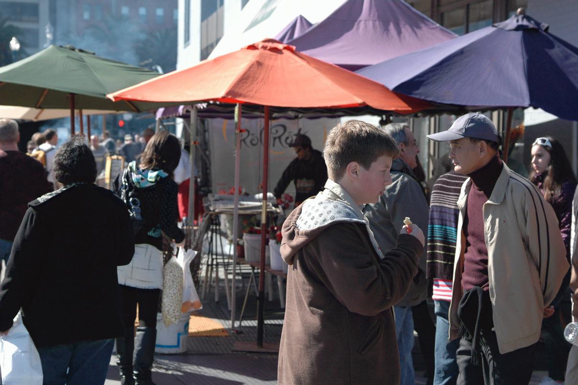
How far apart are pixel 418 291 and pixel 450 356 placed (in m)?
0.47

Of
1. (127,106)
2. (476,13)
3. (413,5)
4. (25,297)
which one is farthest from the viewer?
(413,5)

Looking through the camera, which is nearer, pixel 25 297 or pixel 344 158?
pixel 344 158

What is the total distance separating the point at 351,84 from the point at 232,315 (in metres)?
2.66

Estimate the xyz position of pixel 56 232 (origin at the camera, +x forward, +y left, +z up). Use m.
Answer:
(3.68, 1.18, -0.20)

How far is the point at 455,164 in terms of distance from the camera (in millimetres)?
3885

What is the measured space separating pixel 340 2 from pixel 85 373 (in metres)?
8.67

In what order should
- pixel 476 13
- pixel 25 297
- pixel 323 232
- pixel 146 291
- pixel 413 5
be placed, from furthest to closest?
pixel 413 5 > pixel 476 13 > pixel 146 291 > pixel 25 297 > pixel 323 232

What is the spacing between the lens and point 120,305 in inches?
155

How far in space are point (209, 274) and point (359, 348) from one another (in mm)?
7873

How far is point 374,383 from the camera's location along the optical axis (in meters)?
2.54

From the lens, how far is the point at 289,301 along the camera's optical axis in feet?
8.83

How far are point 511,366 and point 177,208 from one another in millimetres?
2814

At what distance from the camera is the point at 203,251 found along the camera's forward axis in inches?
341

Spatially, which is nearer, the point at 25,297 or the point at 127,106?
the point at 25,297

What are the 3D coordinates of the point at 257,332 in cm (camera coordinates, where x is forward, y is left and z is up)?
(667, 29, -128)

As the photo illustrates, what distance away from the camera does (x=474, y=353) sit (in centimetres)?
376

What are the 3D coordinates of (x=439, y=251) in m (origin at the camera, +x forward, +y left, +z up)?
(4.34, -0.90, -0.35)

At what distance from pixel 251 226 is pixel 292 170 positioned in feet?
5.33

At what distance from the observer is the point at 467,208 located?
3945 millimetres

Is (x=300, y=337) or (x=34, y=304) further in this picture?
(x=34, y=304)

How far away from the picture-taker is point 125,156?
68.4 feet

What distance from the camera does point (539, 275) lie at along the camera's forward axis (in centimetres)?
364
